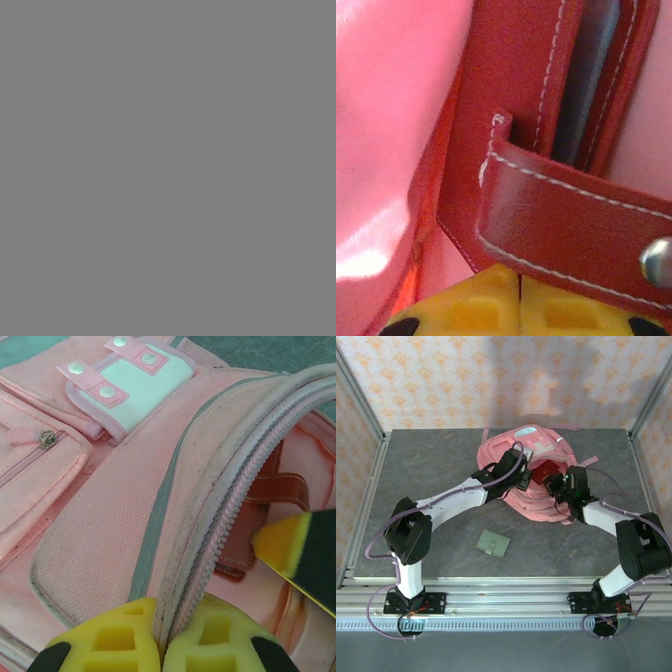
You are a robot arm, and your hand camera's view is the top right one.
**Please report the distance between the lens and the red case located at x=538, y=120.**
0.076 m

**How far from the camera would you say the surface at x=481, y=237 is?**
0.066 m

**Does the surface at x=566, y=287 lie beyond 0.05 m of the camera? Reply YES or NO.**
YES

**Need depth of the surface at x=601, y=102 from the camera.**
0.078 m

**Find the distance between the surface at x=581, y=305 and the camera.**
0.071 m

